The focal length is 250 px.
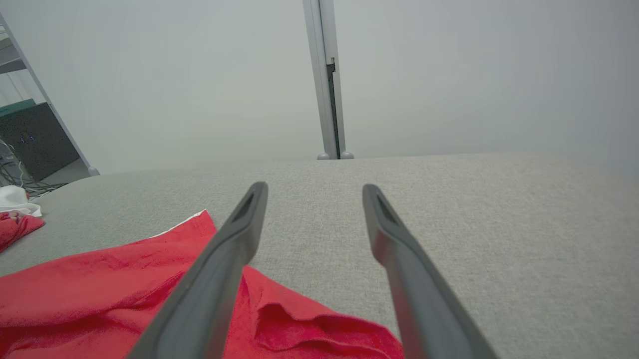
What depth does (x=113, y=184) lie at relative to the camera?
0.47 metres

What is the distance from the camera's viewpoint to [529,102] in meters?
0.55

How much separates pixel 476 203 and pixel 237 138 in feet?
2.17

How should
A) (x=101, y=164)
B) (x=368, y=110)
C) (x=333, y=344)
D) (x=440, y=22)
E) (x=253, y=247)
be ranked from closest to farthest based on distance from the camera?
(x=253, y=247)
(x=333, y=344)
(x=440, y=22)
(x=368, y=110)
(x=101, y=164)

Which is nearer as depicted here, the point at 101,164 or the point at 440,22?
the point at 440,22

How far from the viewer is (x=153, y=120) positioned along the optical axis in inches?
30.68

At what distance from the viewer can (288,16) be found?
0.56 meters

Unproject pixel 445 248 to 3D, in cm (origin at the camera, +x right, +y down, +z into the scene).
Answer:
(11.7, 6.5, 22.2)

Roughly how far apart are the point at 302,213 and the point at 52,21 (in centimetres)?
99.9

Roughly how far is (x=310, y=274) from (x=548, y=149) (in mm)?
712

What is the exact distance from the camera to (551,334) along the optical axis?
152 mm

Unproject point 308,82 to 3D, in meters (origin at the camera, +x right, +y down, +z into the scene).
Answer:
(-0.025, -0.247, 0.627)

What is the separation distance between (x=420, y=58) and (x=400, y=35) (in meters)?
0.07

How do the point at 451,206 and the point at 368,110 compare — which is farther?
the point at 368,110

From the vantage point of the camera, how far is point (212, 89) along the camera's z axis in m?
0.69

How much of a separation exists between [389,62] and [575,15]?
1.217 feet

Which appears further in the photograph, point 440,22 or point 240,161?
point 240,161

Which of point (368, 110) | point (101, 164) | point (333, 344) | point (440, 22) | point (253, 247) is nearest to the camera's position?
point (253, 247)

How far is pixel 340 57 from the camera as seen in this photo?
58.8 cm

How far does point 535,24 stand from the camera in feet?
1.56

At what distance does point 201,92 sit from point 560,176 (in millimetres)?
795

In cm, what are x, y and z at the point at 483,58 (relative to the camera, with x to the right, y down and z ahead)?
(36.6, -26.6, 52.6)

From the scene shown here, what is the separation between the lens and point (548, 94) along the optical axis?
531mm
